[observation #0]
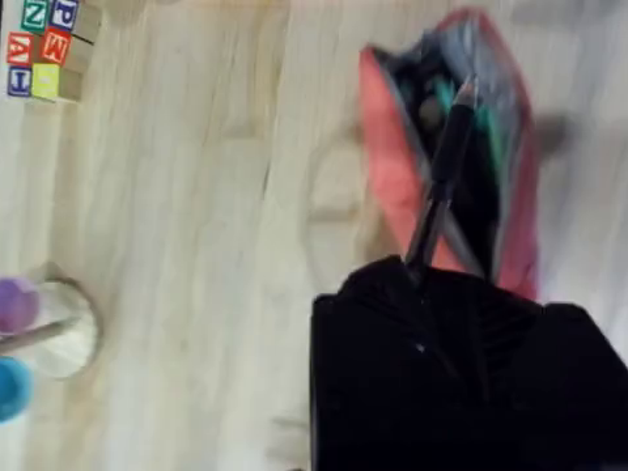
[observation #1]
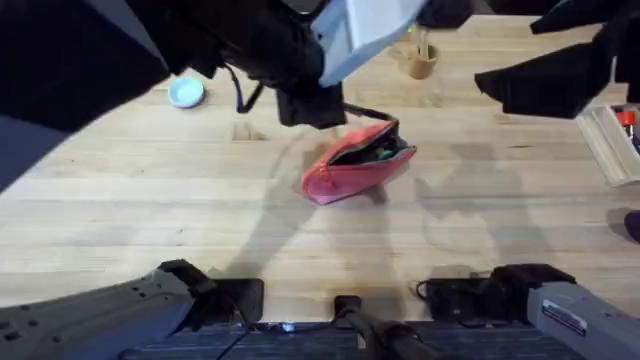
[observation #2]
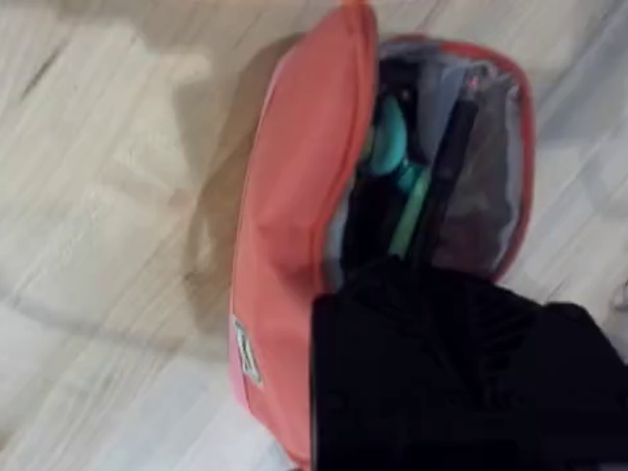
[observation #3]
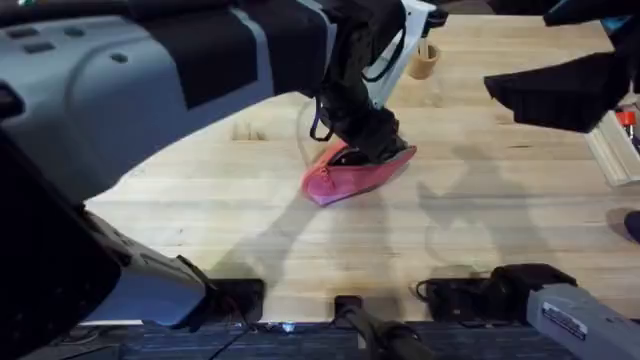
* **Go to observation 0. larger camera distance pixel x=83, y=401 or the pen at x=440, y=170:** pixel x=83, y=401
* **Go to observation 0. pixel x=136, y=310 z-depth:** 47.0 centimeters
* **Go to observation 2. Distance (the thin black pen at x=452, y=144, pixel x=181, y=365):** 19.3 centimeters
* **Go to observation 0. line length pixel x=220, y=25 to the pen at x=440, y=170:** 31.1 centimeters
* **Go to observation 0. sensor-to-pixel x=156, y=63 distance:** 44.8 centimeters
